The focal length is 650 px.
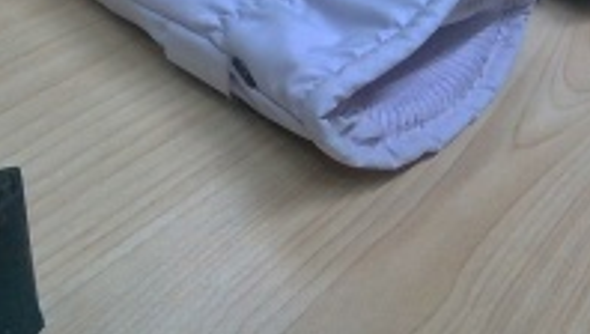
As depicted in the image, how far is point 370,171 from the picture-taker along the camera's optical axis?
18.8cm

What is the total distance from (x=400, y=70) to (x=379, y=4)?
0.020 meters

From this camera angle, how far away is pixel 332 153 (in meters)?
0.172

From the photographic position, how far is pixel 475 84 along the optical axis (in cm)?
21.0

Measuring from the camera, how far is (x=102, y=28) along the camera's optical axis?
22.7 cm

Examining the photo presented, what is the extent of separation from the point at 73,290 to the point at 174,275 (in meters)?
0.023

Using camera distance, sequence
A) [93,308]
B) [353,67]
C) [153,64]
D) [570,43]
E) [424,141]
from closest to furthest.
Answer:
[93,308] < [353,67] < [424,141] < [153,64] < [570,43]

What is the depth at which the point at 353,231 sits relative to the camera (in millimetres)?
168

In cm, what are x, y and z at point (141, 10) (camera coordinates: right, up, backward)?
(-4.8, 4.9, -20.2)

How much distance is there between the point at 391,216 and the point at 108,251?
0.074m

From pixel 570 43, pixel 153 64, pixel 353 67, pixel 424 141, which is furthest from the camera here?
pixel 570 43

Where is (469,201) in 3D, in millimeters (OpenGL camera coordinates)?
(49, -10, -183)

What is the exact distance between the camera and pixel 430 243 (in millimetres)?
168

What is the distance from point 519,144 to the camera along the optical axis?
0.205m

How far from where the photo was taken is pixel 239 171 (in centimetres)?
18.0

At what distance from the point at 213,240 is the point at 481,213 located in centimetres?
7.5

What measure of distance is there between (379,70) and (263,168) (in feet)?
0.138

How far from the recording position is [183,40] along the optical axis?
0.638 feet

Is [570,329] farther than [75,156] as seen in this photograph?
No

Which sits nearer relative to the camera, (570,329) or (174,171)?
(570,329)

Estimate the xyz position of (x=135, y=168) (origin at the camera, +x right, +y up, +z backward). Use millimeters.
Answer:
(-44, 0, -176)

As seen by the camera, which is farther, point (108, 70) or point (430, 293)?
point (108, 70)

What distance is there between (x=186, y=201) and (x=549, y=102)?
5.27 inches
